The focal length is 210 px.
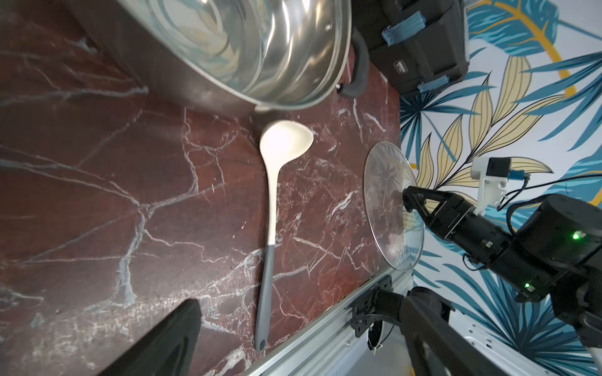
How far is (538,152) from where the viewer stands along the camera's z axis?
1.748ft

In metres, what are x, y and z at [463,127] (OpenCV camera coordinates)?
(0.496, -0.169, 0.640)

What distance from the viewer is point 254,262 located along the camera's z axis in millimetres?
280

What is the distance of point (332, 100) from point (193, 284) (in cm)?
37.1

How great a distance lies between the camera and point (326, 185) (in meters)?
0.398

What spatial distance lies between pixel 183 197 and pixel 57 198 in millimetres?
86

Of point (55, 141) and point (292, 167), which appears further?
point (292, 167)

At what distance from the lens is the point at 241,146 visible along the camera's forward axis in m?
0.271

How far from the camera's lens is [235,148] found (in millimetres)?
265

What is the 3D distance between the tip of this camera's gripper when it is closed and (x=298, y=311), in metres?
0.277

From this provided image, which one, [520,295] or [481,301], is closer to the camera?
[520,295]

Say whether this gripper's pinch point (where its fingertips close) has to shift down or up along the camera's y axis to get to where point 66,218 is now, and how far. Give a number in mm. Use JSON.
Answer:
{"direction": "up", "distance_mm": 28}

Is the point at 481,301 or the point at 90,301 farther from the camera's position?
the point at 481,301

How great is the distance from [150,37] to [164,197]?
0.465 ft

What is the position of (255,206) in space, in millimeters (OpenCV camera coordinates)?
(-61, 25, 284)

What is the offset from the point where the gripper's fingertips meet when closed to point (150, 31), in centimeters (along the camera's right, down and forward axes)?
(-7.3, -12.1, 0.7)

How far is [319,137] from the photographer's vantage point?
1.277 ft

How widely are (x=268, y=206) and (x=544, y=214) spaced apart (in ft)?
1.114

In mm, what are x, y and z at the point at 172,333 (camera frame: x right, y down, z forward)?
(-46, 50, 76)

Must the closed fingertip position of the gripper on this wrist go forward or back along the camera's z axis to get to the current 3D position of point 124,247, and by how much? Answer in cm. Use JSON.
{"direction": "forward", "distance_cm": 8.8}

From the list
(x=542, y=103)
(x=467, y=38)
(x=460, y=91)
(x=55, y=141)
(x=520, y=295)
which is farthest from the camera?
(x=460, y=91)

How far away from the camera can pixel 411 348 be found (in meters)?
0.087

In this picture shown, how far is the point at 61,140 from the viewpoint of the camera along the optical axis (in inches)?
6.27

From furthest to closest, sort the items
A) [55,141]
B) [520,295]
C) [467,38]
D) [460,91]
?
[460,91] > [467,38] > [520,295] > [55,141]

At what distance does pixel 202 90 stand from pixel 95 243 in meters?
0.148

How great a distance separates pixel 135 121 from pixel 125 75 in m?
0.037

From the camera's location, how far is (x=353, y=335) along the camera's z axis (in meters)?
0.443
